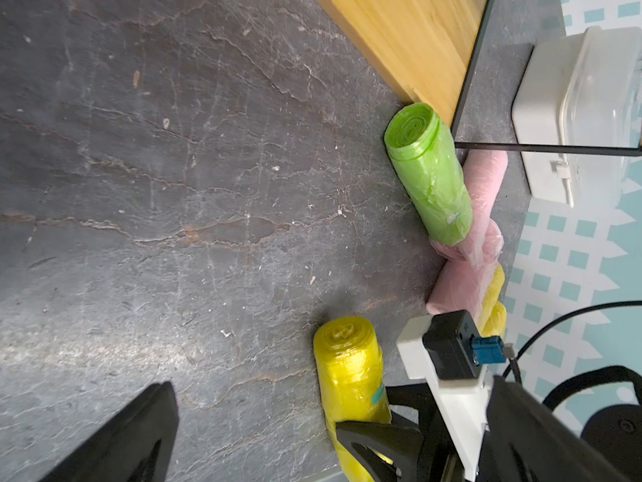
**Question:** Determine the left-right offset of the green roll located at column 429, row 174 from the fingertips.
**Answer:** 3.4 inches to the right

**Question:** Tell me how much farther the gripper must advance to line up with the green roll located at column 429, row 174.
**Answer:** 7.9 inches

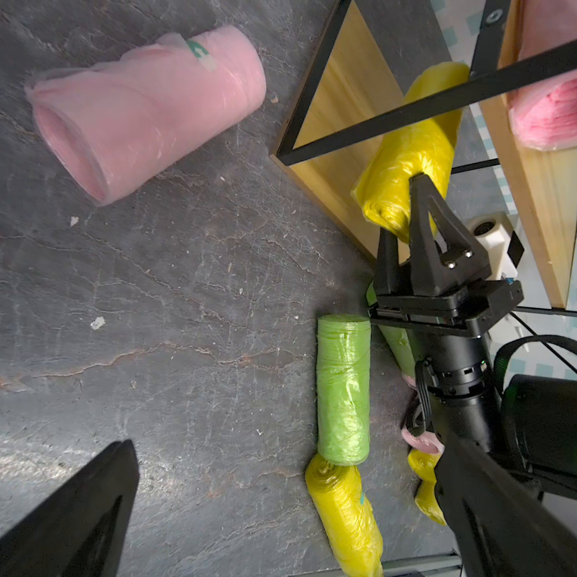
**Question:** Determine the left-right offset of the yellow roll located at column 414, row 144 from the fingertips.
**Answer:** 3.7 inches to the right

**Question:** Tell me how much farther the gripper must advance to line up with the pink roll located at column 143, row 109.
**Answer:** 5.1 inches

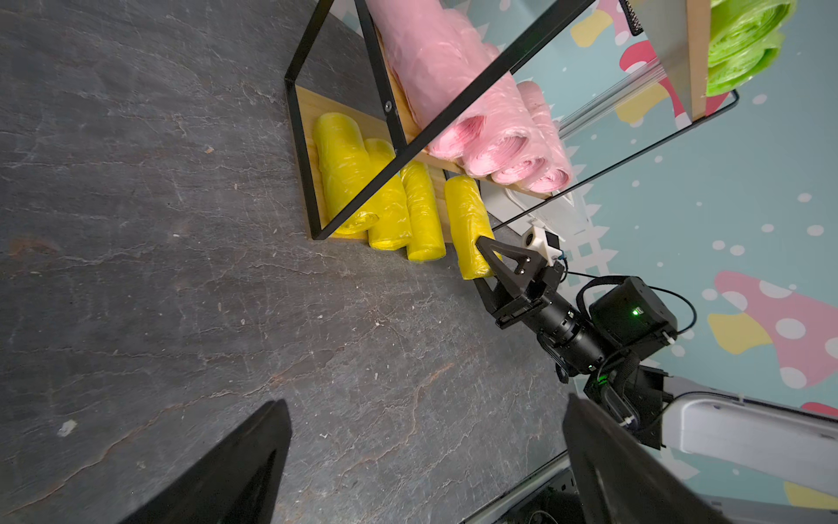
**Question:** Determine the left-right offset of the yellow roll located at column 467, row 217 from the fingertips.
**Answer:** 2.3 inches to the right

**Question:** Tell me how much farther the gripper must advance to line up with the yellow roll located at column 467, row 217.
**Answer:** 11.5 inches

